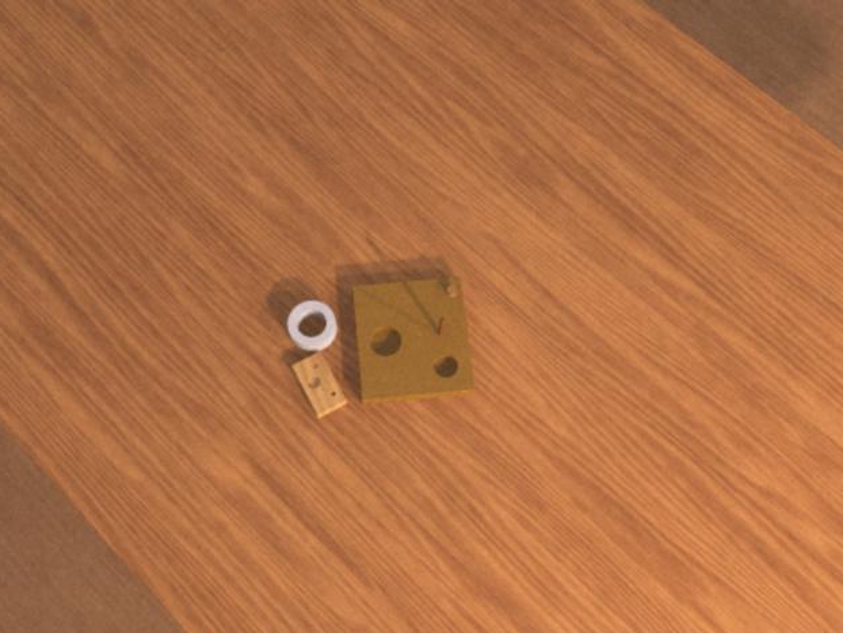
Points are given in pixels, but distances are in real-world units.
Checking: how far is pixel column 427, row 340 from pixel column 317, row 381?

about 0.12 metres

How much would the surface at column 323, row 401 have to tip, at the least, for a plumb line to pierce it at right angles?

about 1°

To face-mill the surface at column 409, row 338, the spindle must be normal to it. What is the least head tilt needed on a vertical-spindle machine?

about 0°

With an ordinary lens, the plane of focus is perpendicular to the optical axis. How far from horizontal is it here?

about 20°

